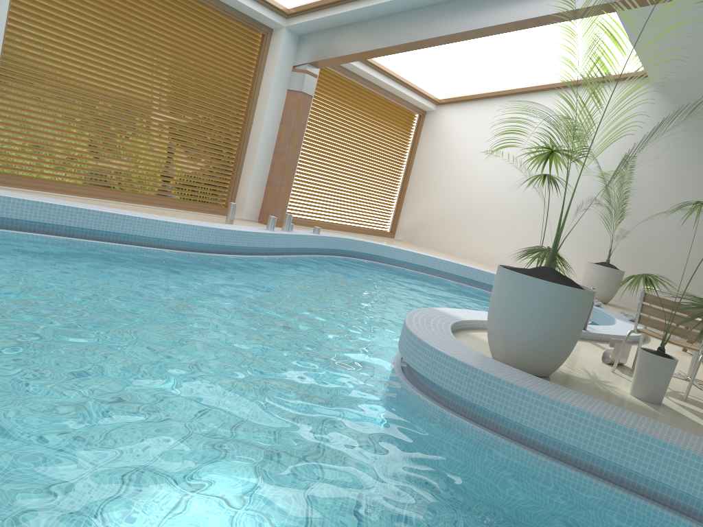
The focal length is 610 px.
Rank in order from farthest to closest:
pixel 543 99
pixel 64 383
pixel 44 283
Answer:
pixel 543 99 > pixel 44 283 > pixel 64 383

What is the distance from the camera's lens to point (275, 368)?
3731 millimetres

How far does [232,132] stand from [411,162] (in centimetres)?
543

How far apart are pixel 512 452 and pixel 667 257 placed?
9.33 m

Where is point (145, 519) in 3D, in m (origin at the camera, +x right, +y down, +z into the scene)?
(-0.66, 0.82, 1.94)

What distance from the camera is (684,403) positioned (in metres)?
4.36

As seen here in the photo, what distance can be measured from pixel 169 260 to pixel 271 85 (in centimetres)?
423

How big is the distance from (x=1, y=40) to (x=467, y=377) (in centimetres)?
581

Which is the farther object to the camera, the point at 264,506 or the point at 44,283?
the point at 44,283

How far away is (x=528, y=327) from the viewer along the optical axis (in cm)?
390

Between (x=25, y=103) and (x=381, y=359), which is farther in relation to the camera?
(x=25, y=103)

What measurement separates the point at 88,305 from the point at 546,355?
9.99 feet

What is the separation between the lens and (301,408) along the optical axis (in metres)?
3.19

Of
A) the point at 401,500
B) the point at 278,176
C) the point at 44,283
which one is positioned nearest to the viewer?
the point at 401,500

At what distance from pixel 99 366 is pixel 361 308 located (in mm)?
3478

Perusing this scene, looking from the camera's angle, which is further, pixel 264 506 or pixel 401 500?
pixel 401 500

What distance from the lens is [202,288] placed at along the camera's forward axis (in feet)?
17.7

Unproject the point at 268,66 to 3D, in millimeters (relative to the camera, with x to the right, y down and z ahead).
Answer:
(-1292, -3073, 9511)

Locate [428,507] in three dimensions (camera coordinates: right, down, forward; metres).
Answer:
(0.31, 0.99, 2.47)

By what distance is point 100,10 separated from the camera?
7464 millimetres

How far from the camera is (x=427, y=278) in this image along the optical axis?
10238 millimetres

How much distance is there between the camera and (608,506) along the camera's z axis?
9.57ft

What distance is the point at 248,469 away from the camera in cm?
242
